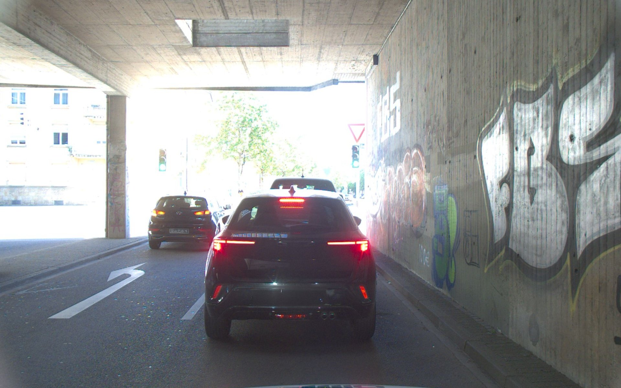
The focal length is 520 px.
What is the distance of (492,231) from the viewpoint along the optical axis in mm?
5873

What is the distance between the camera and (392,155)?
11836 mm

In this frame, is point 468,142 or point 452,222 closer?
point 468,142

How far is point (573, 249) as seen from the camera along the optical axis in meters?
4.15

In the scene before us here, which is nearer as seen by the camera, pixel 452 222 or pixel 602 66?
pixel 602 66

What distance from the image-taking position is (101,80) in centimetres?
1317

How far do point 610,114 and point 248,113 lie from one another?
53.7 meters

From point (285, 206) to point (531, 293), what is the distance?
8.03 ft

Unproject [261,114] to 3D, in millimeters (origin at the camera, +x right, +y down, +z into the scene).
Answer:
(-5667, -7575, 54635)

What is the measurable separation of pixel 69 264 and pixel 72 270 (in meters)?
0.26

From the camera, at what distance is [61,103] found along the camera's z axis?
154 ft

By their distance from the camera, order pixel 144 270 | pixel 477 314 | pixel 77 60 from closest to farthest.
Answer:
pixel 477 314
pixel 144 270
pixel 77 60

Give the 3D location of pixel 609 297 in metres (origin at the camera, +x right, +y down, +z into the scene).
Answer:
(2.09, 0.72, 3.70)

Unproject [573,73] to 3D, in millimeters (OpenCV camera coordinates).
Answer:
(2060, -890, 4163)

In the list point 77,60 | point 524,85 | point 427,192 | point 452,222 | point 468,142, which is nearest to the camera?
point 524,85

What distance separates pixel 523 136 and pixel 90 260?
30.3ft

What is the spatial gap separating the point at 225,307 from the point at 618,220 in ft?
11.0

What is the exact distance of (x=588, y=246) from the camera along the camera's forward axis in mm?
3955

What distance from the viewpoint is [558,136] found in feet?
14.6

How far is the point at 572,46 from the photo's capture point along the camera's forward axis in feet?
13.8

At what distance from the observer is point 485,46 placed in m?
6.11

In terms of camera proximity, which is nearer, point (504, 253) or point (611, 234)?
point (611, 234)

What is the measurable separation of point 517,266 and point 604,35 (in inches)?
90.6
